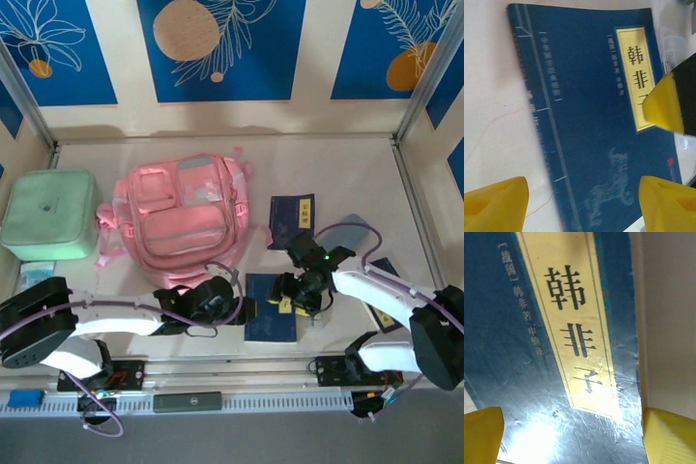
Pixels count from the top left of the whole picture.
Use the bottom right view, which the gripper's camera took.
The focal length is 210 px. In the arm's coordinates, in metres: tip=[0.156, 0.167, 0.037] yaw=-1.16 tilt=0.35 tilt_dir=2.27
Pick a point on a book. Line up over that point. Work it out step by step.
Book: pixel (481, 322)
Spot straight below the gripper: (581, 395)
Error right in the image: about -0.058 m
Error up in the image: about 0.030 m
Image right, in the arm's axes = (cos(yaw), sin(yaw)) = (cos(-1.16), sin(-1.16)) = (0.399, -0.917)
Image up, in the arm's axes = (-sin(yaw), cos(yaw)) = (0.917, 0.399)
Move = error right * image right + error up * image up = -0.058 * (0.399, -0.917) + 0.030 * (0.917, 0.399) = (0.004, 0.065) m
Goal = tip + move = (0.156, 0.167) + (0.004, 0.065) = (0.160, 0.232) m
Distance to move = sqrt(0.004^2 + 0.065^2) = 0.065 m
Lined up before moving (within 0.02 m)? 0.065 >= 0.02, so no
